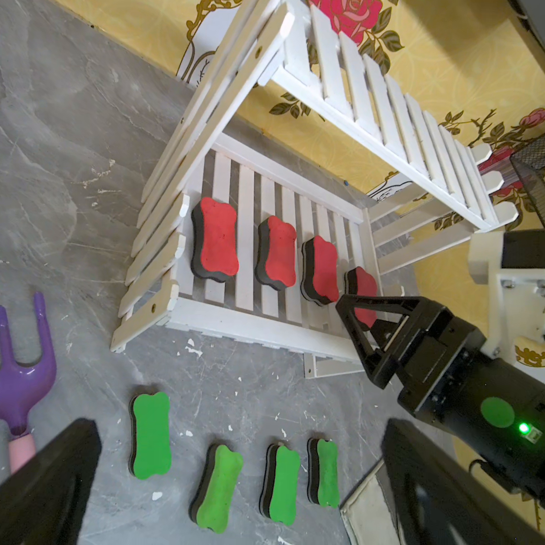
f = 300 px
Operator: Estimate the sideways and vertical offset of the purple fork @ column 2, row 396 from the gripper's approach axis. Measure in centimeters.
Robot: left 20.4 cm, down 12.7 cm
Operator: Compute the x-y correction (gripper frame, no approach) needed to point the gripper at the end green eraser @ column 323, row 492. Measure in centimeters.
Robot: right 11.2 cm, down 33.3 cm
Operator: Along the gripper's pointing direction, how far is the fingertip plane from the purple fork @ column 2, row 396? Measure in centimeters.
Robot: 12.5 cm
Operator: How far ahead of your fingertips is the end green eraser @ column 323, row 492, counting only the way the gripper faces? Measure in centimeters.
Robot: 16.1 cm
